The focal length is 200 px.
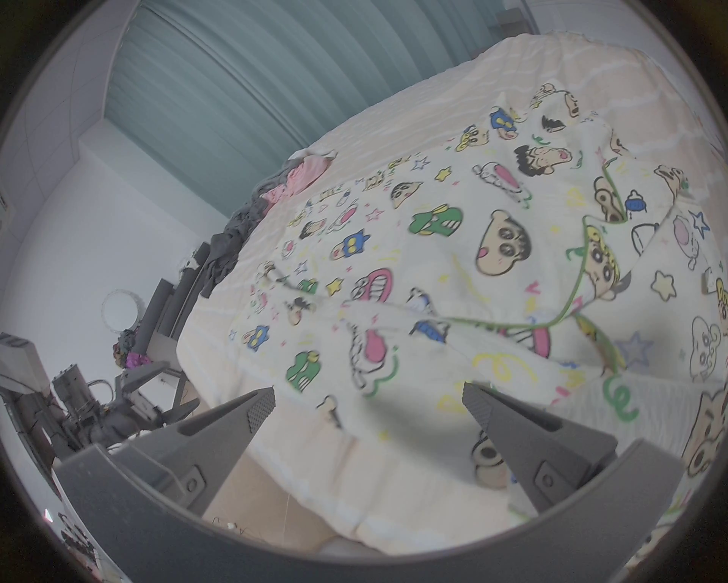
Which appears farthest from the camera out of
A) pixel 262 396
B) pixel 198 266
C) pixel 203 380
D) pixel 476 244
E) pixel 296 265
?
pixel 198 266

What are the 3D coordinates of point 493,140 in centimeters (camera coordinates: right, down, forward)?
(14.8, -17.3, 16.4)

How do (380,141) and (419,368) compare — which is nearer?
(419,368)

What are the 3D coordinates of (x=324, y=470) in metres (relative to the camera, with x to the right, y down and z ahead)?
(-0.031, 0.140, 0.120)

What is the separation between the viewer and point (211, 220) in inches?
78.70

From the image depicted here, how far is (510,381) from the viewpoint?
0.251 ft

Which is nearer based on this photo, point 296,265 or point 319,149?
point 296,265

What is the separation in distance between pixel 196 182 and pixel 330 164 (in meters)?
2.32

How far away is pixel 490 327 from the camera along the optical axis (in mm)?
102

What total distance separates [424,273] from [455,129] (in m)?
0.29

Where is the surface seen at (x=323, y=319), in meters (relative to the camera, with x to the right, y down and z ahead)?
(-0.040, 0.027, 0.191)

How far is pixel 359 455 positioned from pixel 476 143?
1.061 ft

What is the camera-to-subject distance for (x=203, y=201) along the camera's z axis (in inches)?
73.97

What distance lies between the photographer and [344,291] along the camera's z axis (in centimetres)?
20.3

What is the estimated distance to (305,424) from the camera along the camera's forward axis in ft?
0.50

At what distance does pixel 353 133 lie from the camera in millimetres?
620

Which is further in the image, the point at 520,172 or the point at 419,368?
the point at 520,172

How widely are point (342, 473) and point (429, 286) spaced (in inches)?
5.98

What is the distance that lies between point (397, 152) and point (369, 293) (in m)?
0.29

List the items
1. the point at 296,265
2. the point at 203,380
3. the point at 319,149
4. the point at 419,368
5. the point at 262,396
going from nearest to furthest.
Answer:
the point at 262,396 → the point at 419,368 → the point at 296,265 → the point at 203,380 → the point at 319,149

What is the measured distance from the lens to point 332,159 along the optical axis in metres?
0.55

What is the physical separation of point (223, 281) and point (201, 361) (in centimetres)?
30.6

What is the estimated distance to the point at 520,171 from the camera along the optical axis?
14.1 centimetres
